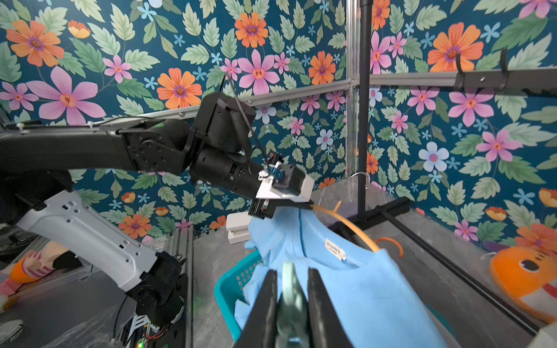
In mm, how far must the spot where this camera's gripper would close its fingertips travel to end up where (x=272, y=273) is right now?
10

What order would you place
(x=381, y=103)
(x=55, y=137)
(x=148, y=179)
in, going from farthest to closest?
1. (x=381, y=103)
2. (x=148, y=179)
3. (x=55, y=137)

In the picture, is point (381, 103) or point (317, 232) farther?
point (381, 103)

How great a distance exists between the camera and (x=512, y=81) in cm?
36.7

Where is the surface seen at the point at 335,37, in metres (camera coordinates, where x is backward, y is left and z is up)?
(-0.719, -0.174, 0.453)

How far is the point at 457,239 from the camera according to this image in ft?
1.77

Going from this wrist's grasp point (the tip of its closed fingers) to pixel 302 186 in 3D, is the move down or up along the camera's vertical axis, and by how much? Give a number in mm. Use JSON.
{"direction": "up", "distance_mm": 31}

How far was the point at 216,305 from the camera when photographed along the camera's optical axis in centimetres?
47.8

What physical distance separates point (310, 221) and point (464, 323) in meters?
0.36

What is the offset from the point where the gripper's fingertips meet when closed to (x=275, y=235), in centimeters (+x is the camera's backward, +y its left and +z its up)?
(-26.2, 2.3, -6.2)

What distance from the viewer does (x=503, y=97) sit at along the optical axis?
0.41 metres

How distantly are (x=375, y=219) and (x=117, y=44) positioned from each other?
0.85 m

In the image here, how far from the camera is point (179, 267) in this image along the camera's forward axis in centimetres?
45.2

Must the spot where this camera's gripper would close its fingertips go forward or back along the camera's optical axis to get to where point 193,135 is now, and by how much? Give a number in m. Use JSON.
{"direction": "forward", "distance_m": 0.176}

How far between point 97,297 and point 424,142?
1.02 metres

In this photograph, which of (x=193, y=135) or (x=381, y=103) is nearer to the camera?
(x=193, y=135)

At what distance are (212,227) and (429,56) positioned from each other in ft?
2.88

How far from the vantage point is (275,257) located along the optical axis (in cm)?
35.1

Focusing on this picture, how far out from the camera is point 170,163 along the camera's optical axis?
0.27 m

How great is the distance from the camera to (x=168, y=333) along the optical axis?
420 millimetres

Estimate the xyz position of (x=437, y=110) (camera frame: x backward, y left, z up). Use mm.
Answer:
(-537, -411, 152)

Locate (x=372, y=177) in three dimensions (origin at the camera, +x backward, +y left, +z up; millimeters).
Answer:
(-851, -368, -33)

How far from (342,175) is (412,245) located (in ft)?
1.49

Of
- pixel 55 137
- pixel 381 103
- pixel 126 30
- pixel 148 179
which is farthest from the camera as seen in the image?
pixel 381 103

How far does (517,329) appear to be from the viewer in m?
0.36

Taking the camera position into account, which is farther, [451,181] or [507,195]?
[451,181]

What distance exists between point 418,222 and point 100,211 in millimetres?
1006
